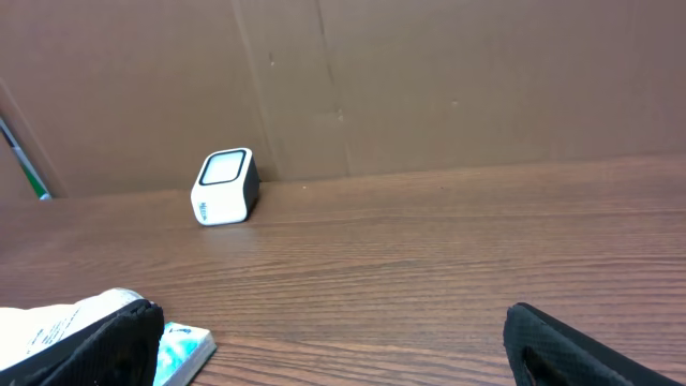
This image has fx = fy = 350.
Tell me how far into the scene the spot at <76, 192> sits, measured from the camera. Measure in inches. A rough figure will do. 35 inches
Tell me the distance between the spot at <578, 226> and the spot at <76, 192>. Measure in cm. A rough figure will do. 108 centimetres
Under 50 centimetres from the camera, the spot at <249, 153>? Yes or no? no
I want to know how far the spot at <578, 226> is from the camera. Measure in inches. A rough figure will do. 16 inches
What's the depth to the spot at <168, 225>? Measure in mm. 606 millimetres
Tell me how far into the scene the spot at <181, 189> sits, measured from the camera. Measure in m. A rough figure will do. 0.76 metres
